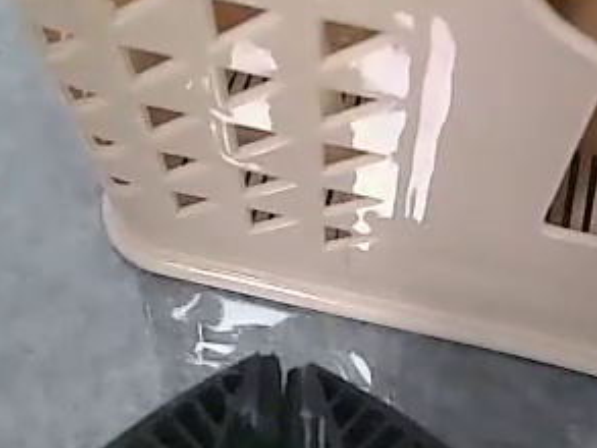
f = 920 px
(1) Depth reading at the spot at (235, 208)?
[a] 6.8cm [b] 18.3cm [c] 11.1cm
Solution: [b]
(2) distance from the spot at (494, 21) to the spot at (235, 208)?
[a] 4.8cm [b] 8.3cm [c] 24.6cm [d] 14.3cm
Solution: [b]
(3) Which of the spot at (117, 290) and the spot at (239, 72) is at the greater distance from the camera?
[a] the spot at (239, 72) [b] the spot at (117, 290)
Solution: [b]
(4) How far is the spot at (398, 49) from where the picture was taken?
[a] 20.9cm [b] 7.2cm [c] 12.2cm [d] 35.7cm
Solution: [c]
(5) Estimate the distance that separates the spot at (239, 72) and the spot at (117, 290).
[a] 3.7cm [b] 5.7cm [c] 8.9cm [d] 13.9cm
Solution: [c]
(6) I'd like to know the distance between the spot at (398, 49) and the spot at (316, 269).
[a] 13.5cm [b] 8.3cm [c] 21.8cm
Solution: [b]
(7) which is deeper the spot at (227, 282) or the spot at (494, 21)
[a] the spot at (227, 282) [b] the spot at (494, 21)
Solution: [a]
